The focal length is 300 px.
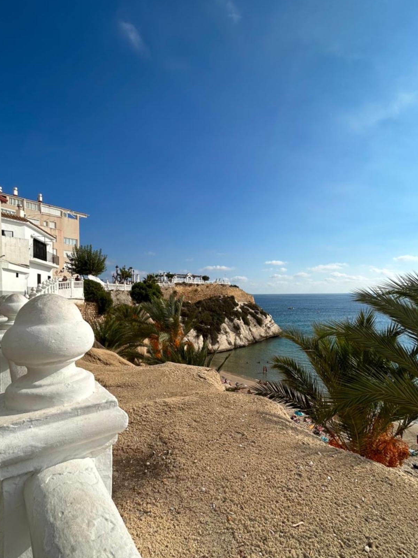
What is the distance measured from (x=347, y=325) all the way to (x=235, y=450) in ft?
8.80

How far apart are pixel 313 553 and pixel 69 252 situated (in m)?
44.1

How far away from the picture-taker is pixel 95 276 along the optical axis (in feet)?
113

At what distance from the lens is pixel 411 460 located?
1129cm

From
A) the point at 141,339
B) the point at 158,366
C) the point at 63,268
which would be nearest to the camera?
the point at 158,366

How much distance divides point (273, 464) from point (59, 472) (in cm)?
266

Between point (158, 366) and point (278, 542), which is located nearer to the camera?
point (278, 542)

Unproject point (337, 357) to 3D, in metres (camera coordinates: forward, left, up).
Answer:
(5.69, -2.49, -1.56)

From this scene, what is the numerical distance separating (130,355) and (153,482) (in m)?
10.0

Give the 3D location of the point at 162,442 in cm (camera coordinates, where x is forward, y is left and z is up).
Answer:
(337, 53, -191)

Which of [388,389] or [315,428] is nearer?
[388,389]

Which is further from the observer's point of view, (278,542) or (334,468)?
(334,468)

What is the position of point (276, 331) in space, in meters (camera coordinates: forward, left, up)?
(44.54, -10.17, -8.12)

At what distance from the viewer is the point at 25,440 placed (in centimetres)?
92

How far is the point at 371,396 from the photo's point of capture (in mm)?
3853

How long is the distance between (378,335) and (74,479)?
4499 millimetres

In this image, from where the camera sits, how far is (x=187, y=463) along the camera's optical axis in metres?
2.95

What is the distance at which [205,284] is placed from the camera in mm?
47680

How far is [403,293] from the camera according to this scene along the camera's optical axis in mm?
3949

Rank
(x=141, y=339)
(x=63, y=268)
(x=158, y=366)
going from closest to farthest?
(x=158, y=366) → (x=141, y=339) → (x=63, y=268)

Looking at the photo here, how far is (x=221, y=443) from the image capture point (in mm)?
3375

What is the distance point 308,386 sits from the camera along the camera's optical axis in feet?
19.8

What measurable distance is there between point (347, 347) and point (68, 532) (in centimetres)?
584
